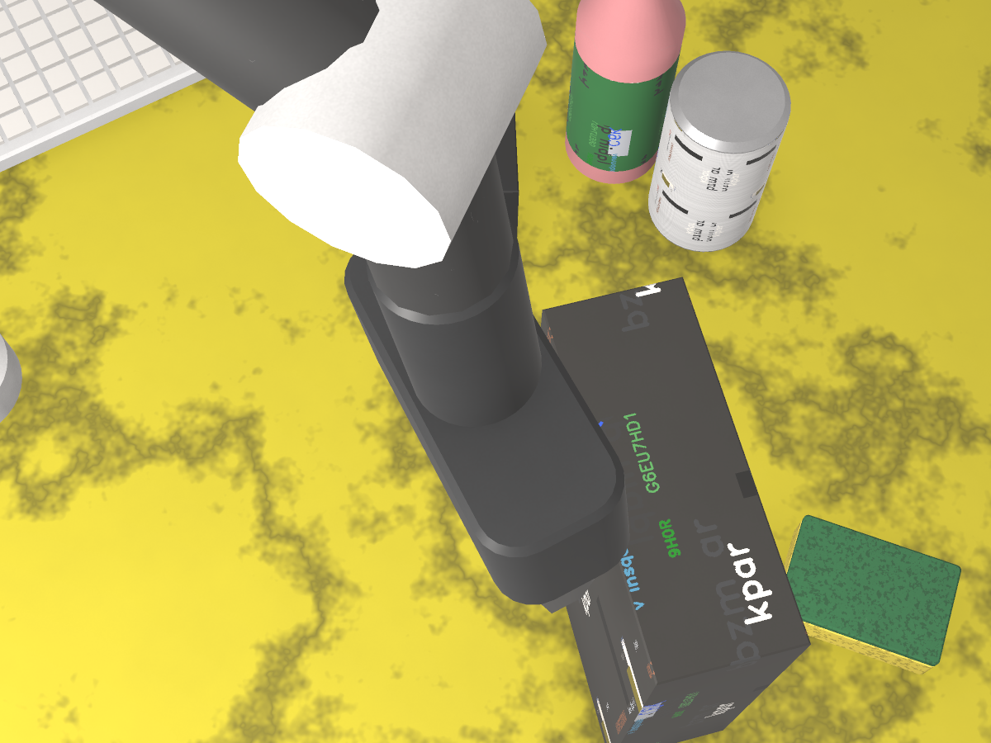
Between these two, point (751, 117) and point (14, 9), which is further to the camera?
point (14, 9)

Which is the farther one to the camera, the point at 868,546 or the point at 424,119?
the point at 868,546

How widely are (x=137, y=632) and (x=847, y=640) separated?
1.265ft

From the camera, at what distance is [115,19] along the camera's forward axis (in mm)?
908

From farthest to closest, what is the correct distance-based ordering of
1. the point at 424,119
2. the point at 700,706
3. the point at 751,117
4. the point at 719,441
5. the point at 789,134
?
the point at 789,134 → the point at 751,117 → the point at 700,706 → the point at 719,441 → the point at 424,119

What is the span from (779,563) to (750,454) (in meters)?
0.258

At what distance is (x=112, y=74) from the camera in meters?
0.889

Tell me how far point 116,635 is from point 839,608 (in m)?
0.392

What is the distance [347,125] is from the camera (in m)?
0.295

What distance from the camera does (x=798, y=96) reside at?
2.966ft

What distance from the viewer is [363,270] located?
0.484 metres

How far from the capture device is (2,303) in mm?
844

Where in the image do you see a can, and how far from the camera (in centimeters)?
(717, 149), 75.0 centimeters

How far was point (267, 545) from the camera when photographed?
78.6cm

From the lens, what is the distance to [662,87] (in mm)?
795

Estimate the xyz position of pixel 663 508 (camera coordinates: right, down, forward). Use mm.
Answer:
(68, 55, 563)

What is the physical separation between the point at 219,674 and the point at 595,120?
380 mm

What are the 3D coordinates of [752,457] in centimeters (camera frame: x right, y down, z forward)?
(14.9, 5.0, 80.8)
